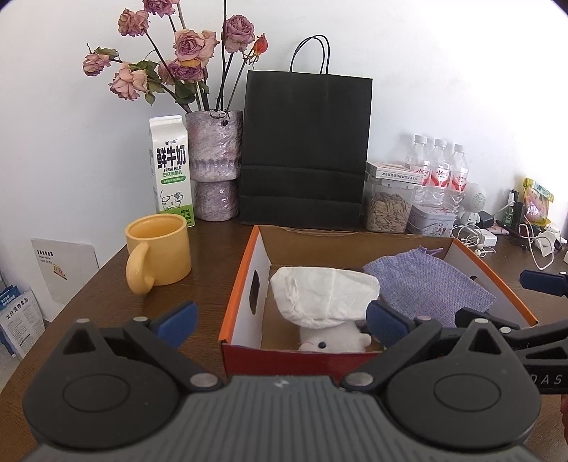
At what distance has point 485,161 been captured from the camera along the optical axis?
0.58 metres

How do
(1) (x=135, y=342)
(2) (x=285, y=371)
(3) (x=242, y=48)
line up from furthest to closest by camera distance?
1. (3) (x=242, y=48)
2. (2) (x=285, y=371)
3. (1) (x=135, y=342)

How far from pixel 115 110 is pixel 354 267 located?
71.2 cm

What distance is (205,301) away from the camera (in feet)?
1.07

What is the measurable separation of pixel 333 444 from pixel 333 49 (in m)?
0.68

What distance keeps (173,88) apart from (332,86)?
335mm

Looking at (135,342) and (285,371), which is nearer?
(135,342)

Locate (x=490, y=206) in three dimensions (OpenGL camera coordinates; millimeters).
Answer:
(644, 95, -632)

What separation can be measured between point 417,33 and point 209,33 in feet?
1.68

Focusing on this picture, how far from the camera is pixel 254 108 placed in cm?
47.4

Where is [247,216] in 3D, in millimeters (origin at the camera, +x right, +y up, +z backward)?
(-74, 43, -561)

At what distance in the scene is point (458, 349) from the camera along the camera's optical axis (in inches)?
2.51

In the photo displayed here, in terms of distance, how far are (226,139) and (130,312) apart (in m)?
0.37

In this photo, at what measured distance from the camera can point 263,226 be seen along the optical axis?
377 mm

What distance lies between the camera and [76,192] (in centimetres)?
66.2

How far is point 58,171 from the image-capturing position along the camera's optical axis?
0.63 meters

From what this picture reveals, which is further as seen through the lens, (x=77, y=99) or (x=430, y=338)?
(x=77, y=99)

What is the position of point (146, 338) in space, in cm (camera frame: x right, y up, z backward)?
(-4.6, -3.4, -7.6)

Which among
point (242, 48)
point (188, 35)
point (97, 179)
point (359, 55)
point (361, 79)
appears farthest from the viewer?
point (97, 179)

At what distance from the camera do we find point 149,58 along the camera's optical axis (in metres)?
0.50

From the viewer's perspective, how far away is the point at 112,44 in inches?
18.82

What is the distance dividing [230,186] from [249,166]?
0.07 m

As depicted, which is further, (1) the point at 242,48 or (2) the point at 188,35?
(1) the point at 242,48
